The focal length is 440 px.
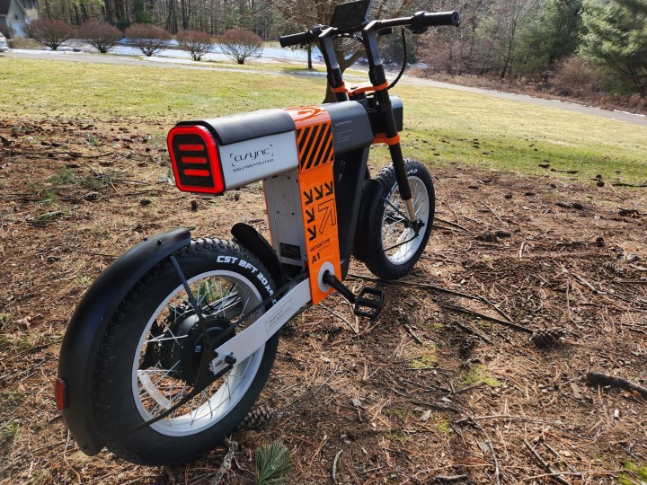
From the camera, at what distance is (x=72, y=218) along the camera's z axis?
151 inches

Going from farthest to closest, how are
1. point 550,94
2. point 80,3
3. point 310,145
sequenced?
point 80,3 > point 550,94 > point 310,145

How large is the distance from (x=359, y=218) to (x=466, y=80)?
32.7 metres

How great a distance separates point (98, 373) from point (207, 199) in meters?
3.32

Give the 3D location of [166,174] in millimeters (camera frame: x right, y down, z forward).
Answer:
(-1807, -782, 5105)

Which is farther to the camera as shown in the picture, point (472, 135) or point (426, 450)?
point (472, 135)

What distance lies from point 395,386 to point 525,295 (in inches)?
54.5

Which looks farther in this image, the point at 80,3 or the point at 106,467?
the point at 80,3

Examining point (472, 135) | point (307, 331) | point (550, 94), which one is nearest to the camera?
point (307, 331)

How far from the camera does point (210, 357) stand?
5.60ft

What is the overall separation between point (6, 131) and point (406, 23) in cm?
633

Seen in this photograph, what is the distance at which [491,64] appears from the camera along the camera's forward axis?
3675 cm

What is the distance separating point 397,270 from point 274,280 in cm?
130

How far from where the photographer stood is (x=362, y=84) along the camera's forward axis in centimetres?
271

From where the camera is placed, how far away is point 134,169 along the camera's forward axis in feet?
17.3

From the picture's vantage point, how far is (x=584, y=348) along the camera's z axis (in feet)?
8.37

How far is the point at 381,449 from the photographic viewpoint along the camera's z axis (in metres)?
1.88

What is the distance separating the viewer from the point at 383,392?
7.22 ft

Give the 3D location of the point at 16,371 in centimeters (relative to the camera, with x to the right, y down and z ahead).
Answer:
(-151, 63, 218)

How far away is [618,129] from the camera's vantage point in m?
14.8

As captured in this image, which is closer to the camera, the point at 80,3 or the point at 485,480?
the point at 485,480

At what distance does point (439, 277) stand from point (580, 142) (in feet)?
29.4

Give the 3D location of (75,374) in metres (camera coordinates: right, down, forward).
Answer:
(-0.79, 0.42, 1.41)
